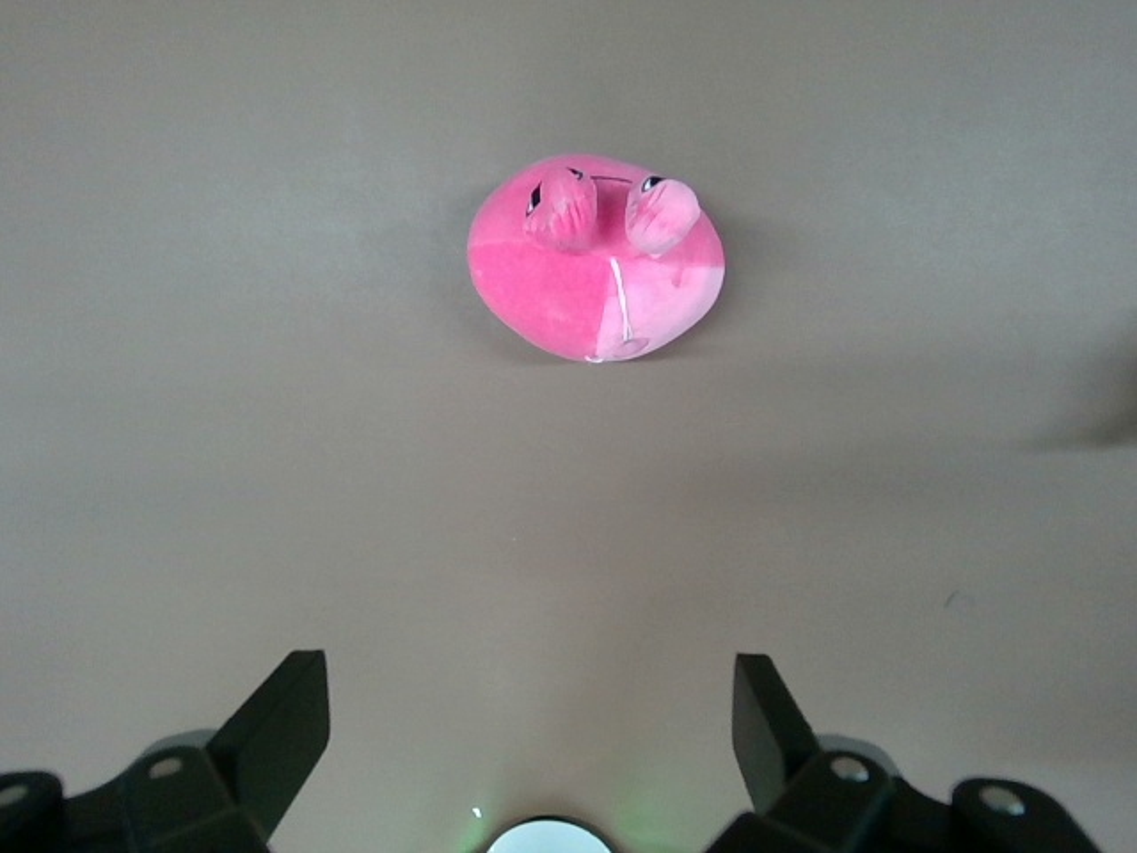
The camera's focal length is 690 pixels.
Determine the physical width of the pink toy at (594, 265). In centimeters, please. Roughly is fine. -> 19 cm
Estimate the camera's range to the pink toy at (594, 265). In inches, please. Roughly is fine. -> 18 in
